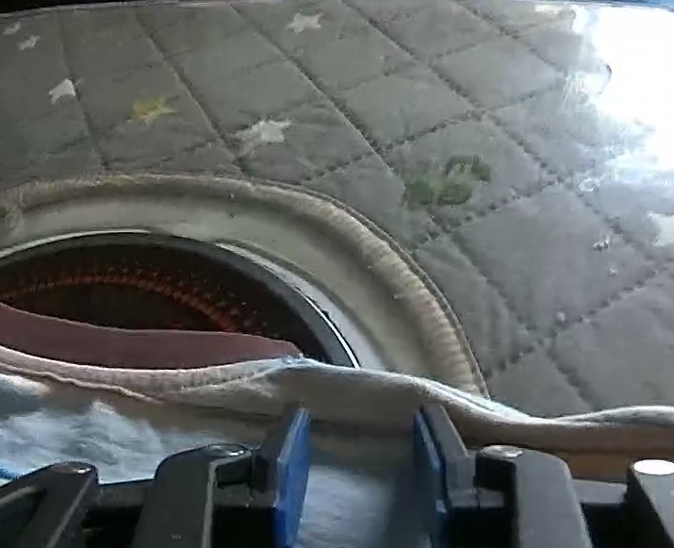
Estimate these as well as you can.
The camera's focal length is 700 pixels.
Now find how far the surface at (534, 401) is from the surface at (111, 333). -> 140 millimetres
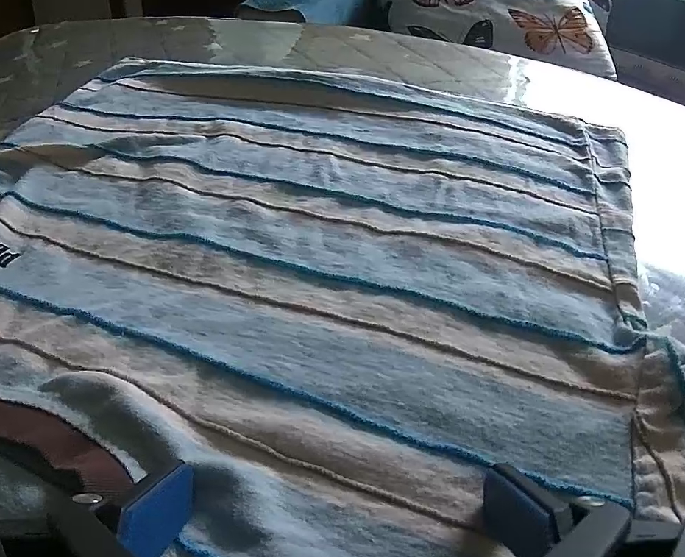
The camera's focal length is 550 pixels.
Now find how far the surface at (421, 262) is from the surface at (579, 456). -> 111 millimetres
